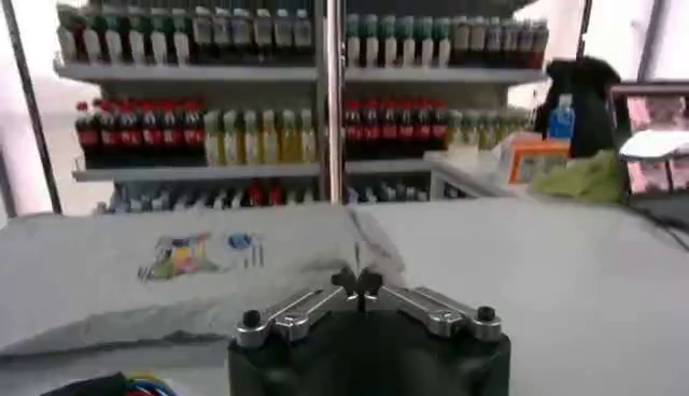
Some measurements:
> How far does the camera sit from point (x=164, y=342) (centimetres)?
About 31.2 centimetres
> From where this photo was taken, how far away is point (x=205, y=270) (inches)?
About 17.1 inches
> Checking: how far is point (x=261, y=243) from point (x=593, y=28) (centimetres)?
About 238.0 centimetres
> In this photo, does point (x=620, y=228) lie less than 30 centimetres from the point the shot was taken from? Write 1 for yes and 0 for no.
0
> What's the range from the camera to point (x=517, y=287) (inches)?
About 16.0 inches
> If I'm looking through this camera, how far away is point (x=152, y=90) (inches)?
About 60.2 inches
